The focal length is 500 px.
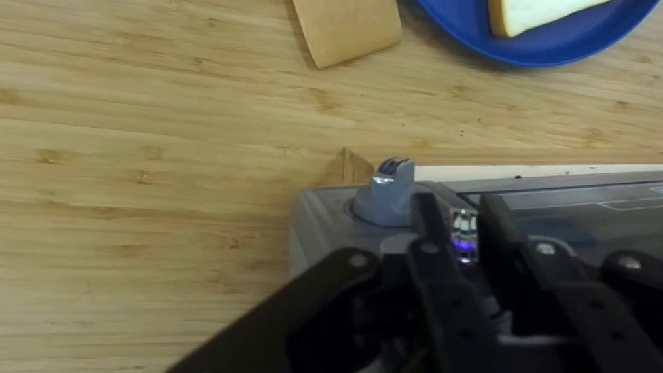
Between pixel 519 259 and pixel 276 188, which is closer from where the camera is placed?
pixel 519 259

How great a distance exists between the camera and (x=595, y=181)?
11.00 inches

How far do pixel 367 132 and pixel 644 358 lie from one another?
0.264 m

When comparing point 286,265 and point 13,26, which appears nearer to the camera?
point 13,26

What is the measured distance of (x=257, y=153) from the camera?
32.0cm

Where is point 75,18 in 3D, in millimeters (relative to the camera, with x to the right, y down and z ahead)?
(-138, -91, 279)

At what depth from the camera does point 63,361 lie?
326 millimetres

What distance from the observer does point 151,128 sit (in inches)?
11.91

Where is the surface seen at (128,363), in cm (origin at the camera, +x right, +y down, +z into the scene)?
(-12.9, 11.3, 33.6)

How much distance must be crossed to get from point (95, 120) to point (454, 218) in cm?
22.0

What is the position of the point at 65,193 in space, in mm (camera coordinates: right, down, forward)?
(-152, 4, 302)

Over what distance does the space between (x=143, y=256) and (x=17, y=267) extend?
2.64 inches

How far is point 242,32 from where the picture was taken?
0.299m

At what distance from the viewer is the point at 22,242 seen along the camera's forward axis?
0.303m

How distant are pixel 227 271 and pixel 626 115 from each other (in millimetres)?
323

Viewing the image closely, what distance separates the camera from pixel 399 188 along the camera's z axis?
0.683 ft

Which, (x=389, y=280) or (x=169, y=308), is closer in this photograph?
(x=389, y=280)

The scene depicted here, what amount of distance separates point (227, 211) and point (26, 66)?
0.441 feet

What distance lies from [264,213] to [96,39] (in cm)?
14.0

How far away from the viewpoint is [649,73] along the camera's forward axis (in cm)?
37.0

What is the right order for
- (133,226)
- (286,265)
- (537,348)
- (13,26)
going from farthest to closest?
(286,265) → (133,226) → (13,26) → (537,348)

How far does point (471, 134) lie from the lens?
350 millimetres

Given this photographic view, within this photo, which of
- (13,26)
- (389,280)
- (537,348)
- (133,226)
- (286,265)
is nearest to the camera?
(537,348)
